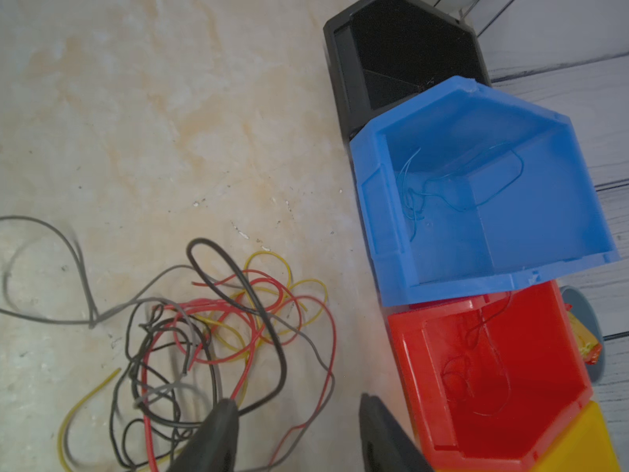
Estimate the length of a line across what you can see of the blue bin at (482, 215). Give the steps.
Physical span ≈ 14.7 cm
Edge pixels: (442, 82), (504, 290)
Span in the image = √((504 - 442)² + (290 - 82)²) = 217 px
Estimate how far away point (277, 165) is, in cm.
24.7
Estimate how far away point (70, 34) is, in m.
0.197
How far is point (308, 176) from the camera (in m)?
0.258
